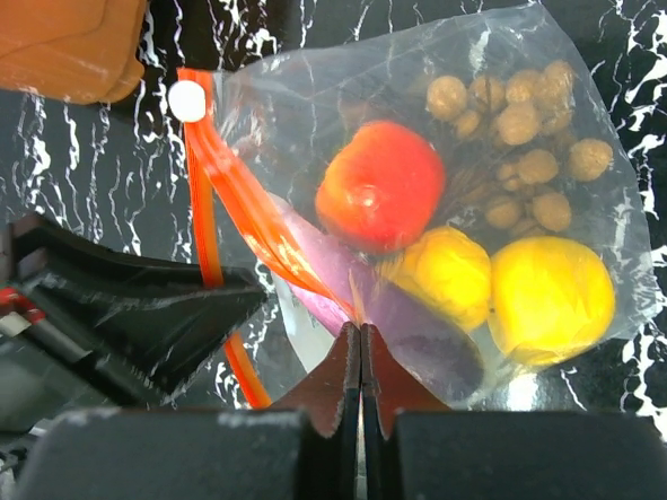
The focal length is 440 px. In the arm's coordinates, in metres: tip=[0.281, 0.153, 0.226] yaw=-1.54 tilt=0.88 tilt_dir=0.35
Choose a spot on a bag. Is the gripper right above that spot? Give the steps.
Bag: at (432, 180)
Spot straight below the gripper: (423, 304)
Offset right in the picture ~ -0.001 m
Offset up in the picture ~ 0.068 m
Picture right, in the arm's axes = (cos(yaw), sin(yaw)) = (cos(-1.54), sin(-1.54)) = (0.031, -1.000)
Picture up, in the arm's axes = (-sin(yaw), cos(yaw)) = (1.000, 0.031)
Move = offset right * picture right + offset up * picture up = -0.001 * (0.031, -1.000) + 0.068 * (1.000, 0.031) = (0.068, 0.003) m
Target = tip + move = (0.281, 0.153) + (0.068, 0.003) = (0.349, 0.156) m
Distance to move = sqrt(0.068**2 + 0.003**2) = 0.068 m
Lined up (within 0.02 m)? 0.068 >= 0.02, so no
